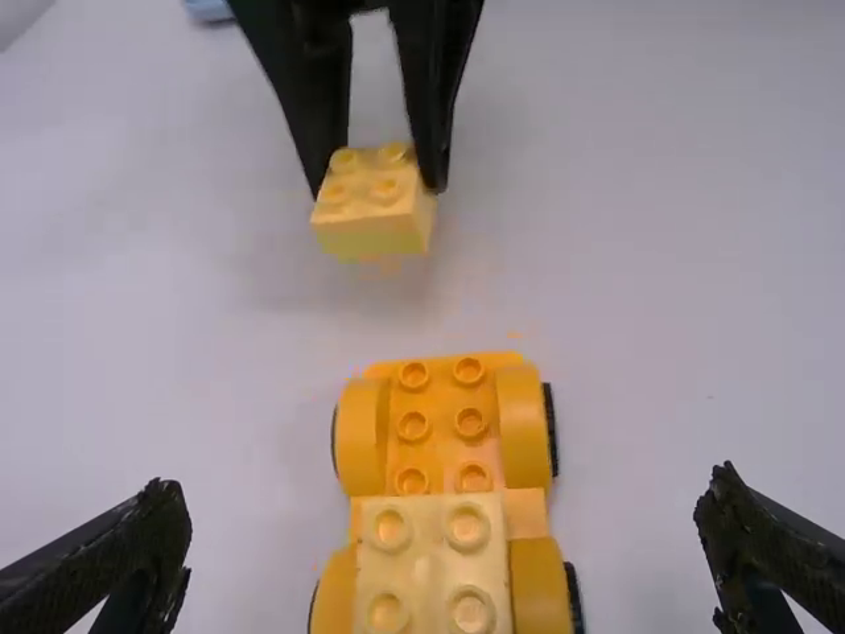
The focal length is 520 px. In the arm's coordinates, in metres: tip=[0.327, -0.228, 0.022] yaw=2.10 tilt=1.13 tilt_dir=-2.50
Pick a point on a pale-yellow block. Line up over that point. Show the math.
Pale-yellow block: at (374, 210)
Spot straight below the gripper: (455, 536)
Error right in the picture ~ -0.019 m
Error up in the picture ~ 0.092 m
Picture right, in the arm's axes = (cos(yaw), sin(yaw)) = (cos(2.10), sin(2.10)) = (-0.505, 0.863)
Picture up, in the arm's axes = (-sin(yaw), cos(yaw)) = (-0.863, -0.505)
Move = error right * picture right + error up * picture up = -0.019 * (-0.505, 0.863) + 0.092 * (-0.863, -0.505) = (-0.070, -0.063) m
Goal = tip + move = (0.327, -0.228) + (-0.070, -0.063) = (0.257, -0.291) m
Distance to move = sqrt((-0.070)**2 + (-0.063)**2) = 0.094 m
Lined up to begin with (within 0.02 m)? 0.094 >= 0.02, so no
